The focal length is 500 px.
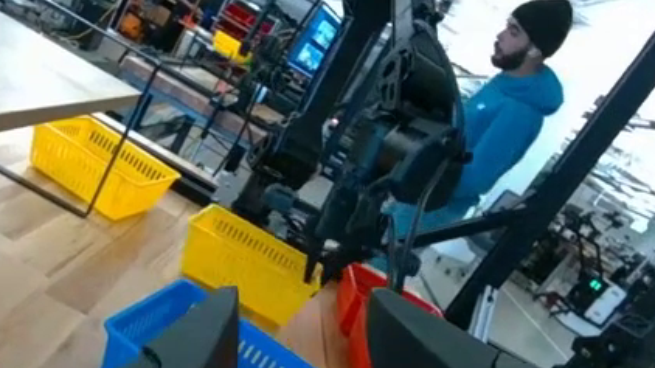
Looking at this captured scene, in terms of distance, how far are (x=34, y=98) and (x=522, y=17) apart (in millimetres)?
1665

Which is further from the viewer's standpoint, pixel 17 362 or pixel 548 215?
pixel 548 215

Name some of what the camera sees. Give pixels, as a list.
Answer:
- person [511, 114]

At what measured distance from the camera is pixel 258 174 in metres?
0.76

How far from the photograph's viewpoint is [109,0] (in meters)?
3.39

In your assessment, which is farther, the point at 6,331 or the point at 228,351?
the point at 6,331

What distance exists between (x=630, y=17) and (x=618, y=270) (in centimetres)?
171.8

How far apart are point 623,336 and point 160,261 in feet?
2.35

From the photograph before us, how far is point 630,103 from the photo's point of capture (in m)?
0.74

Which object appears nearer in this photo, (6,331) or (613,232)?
(6,331)

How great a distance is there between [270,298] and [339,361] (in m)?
0.10

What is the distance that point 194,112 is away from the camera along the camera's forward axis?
69.44 inches

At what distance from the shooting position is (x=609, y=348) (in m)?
0.84

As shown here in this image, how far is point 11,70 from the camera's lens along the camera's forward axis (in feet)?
1.08

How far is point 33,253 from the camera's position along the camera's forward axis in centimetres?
40.7

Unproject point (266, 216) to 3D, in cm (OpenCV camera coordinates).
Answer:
(-9.6, 5.0, 76.7)

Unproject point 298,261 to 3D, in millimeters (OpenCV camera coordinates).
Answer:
(-37, 96, 614)

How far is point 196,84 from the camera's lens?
1864mm
